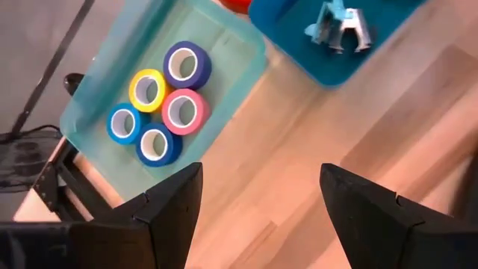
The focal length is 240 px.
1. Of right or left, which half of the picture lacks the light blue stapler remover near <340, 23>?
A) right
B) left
B)
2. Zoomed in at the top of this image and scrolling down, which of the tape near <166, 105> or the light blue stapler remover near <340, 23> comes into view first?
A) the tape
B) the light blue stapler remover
B)
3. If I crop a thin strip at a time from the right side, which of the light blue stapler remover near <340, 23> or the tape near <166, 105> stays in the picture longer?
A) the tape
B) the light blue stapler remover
A)
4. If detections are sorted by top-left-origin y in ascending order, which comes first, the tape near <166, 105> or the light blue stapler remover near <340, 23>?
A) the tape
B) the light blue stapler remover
B)
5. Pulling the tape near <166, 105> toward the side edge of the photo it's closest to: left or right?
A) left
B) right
A)
